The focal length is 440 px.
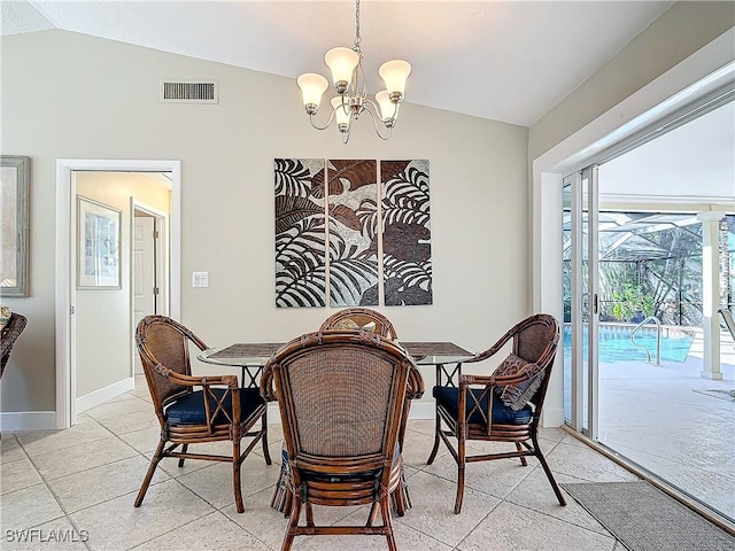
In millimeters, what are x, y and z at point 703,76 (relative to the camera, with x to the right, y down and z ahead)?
(1441, -855, 1894)

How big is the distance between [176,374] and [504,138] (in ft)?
10.2

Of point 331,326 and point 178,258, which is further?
point 178,258

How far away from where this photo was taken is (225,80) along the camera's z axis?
3.56m

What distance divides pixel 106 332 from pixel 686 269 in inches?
200

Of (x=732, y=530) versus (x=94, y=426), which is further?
(x=94, y=426)

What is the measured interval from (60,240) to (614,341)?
4.81 meters

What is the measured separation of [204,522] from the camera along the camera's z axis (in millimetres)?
2068

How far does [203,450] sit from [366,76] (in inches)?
117

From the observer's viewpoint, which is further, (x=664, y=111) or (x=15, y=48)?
(x=15, y=48)

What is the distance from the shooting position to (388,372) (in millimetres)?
1547

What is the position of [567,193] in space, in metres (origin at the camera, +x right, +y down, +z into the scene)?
(1.59, -0.65, 3.50)

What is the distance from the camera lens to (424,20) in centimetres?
260

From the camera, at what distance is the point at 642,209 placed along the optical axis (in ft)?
14.9

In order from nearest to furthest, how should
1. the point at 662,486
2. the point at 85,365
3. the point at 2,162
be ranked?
1. the point at 662,486
2. the point at 2,162
3. the point at 85,365

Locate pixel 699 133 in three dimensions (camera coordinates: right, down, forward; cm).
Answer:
(228, -97, 303)

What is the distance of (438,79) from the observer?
3.23 m

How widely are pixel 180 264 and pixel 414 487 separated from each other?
7.90 feet

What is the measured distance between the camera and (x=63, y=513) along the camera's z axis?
216 cm

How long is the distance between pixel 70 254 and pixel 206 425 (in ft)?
7.36

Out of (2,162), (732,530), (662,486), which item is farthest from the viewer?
(2,162)

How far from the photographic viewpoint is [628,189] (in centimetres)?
457

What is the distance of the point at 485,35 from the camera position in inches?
104
